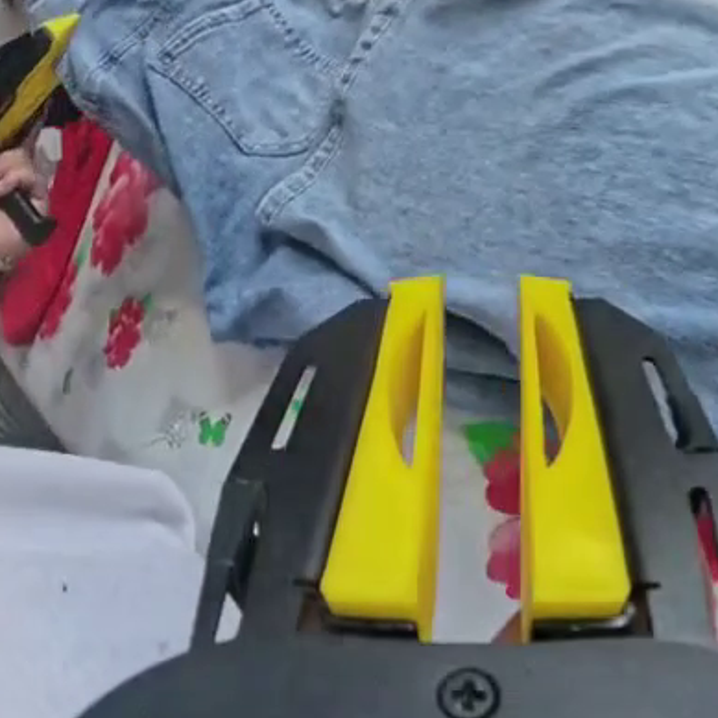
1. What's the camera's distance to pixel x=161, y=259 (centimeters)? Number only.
51.3
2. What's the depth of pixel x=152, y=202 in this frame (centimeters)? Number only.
55.9
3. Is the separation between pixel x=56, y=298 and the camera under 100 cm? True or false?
True.
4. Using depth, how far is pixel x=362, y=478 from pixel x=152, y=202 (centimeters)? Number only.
57.2
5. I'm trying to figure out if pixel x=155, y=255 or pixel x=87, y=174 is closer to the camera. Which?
pixel x=155, y=255
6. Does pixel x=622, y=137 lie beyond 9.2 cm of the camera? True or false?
True.
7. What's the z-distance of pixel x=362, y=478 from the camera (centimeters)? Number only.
7.8
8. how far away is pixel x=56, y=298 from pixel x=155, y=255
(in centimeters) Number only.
28.9
